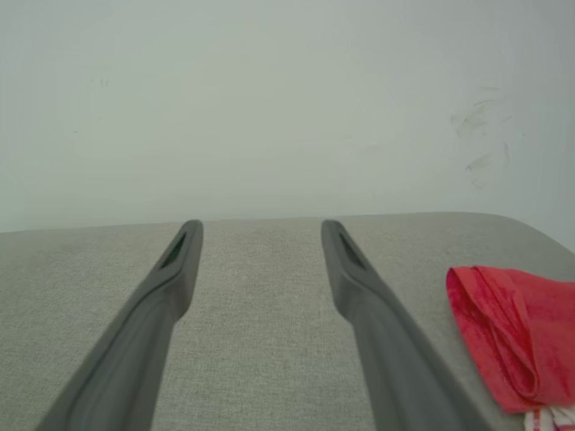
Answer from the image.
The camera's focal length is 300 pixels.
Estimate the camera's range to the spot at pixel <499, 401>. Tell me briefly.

About 8.1 inches from the camera.

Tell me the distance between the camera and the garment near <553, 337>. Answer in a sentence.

The depth is 8.5 inches.

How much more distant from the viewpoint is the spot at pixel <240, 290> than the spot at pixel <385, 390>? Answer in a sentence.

Depth difference is 10.1 inches.

